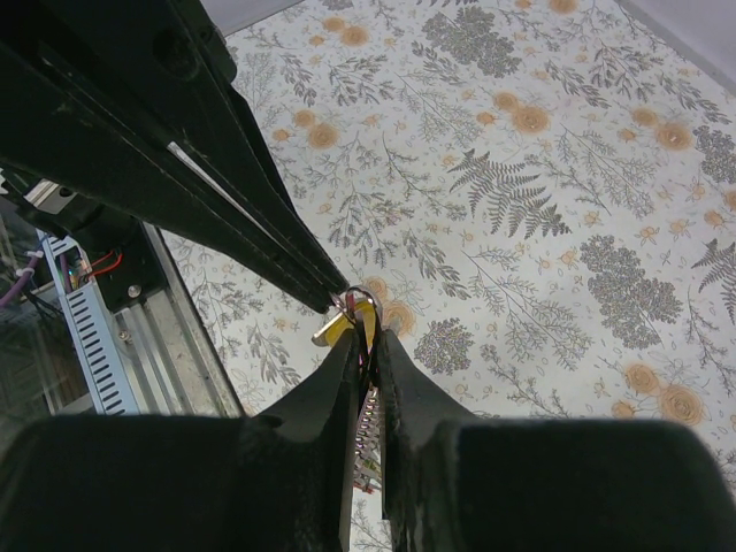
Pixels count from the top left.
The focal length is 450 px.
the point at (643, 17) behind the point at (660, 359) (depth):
6.9 inches.
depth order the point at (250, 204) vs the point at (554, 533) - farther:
The point at (250, 204).
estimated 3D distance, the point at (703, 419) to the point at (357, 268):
14.6 inches.
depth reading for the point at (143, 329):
19.5 inches.
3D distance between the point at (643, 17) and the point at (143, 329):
30.4 inches.
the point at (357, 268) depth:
19.9 inches.
